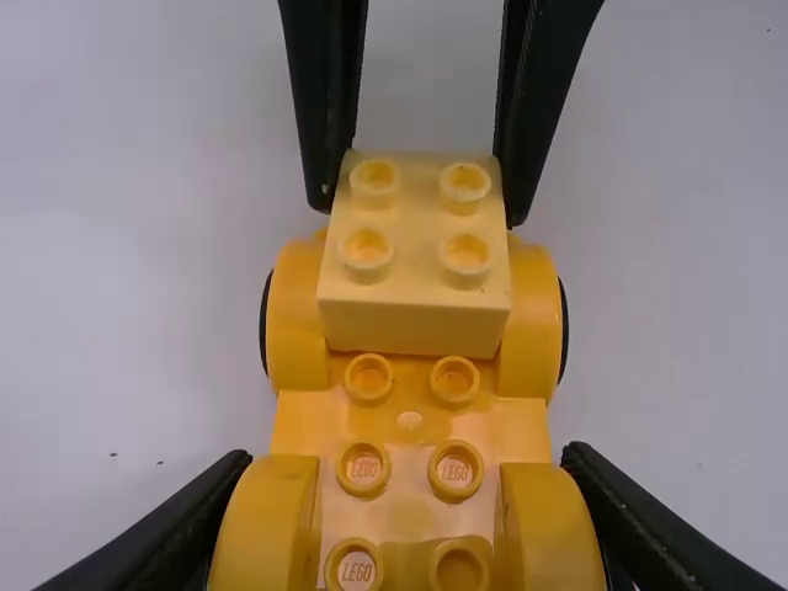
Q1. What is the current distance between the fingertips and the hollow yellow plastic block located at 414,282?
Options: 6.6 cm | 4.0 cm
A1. 4.0 cm

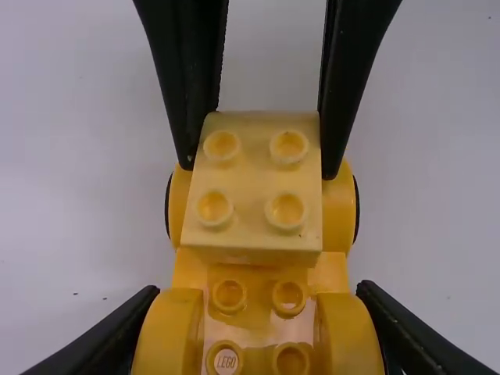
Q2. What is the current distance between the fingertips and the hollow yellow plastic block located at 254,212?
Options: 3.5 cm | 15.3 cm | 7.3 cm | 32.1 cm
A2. 3.5 cm

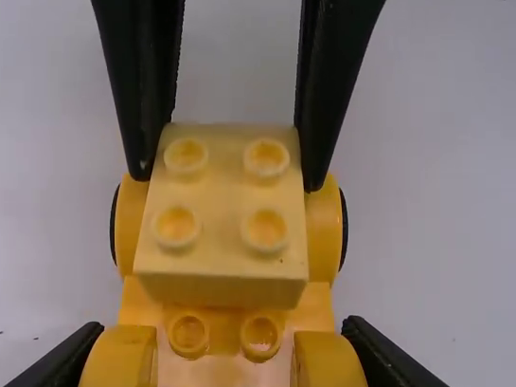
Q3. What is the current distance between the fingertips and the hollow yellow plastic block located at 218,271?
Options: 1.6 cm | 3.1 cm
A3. 3.1 cm

